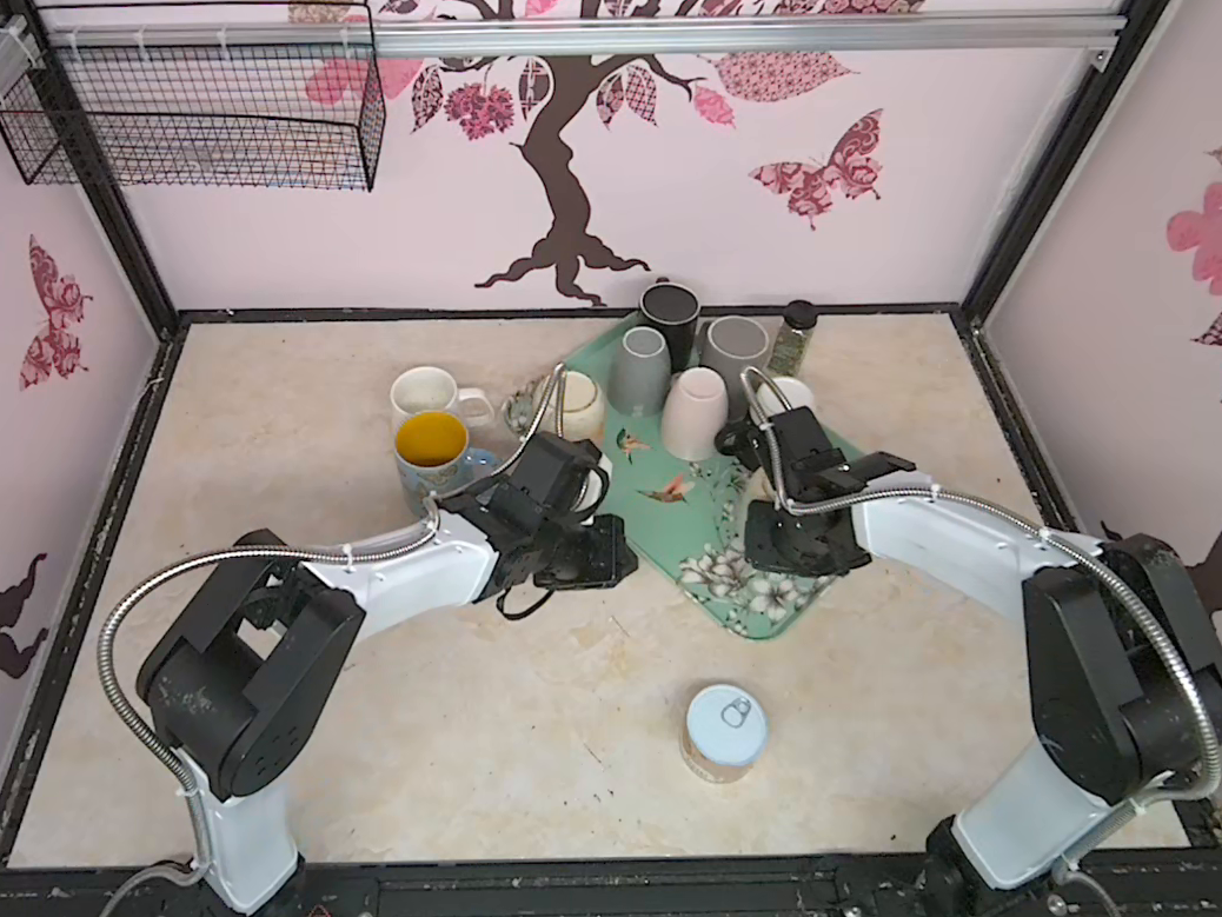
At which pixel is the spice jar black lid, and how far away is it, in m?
(788, 353), 1.126 m
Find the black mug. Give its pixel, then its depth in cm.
(670, 305), 111.1 cm
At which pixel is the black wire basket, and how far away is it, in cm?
(152, 78), 95.0 cm
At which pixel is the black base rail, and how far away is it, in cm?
(876, 915), 75.1 cm
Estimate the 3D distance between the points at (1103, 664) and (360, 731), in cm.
67.0
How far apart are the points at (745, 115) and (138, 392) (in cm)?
89.8
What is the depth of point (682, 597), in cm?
94.7
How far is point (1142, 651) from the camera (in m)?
0.51
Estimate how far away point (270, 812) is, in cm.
58.8
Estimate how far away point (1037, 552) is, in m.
0.53
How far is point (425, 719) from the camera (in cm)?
87.6
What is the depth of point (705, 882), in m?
0.79
